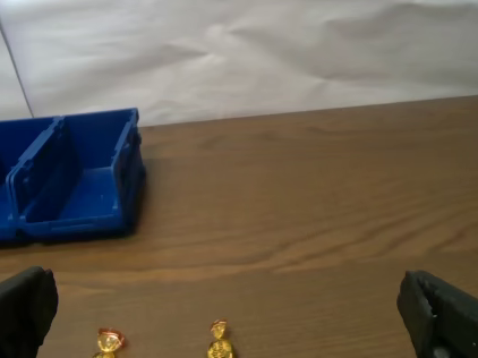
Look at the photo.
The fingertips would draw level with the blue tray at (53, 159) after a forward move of 0.290 metres.
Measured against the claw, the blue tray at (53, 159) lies left.
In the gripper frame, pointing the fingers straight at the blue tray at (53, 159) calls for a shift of 0.206 metres to the left and 0.126 metres down.
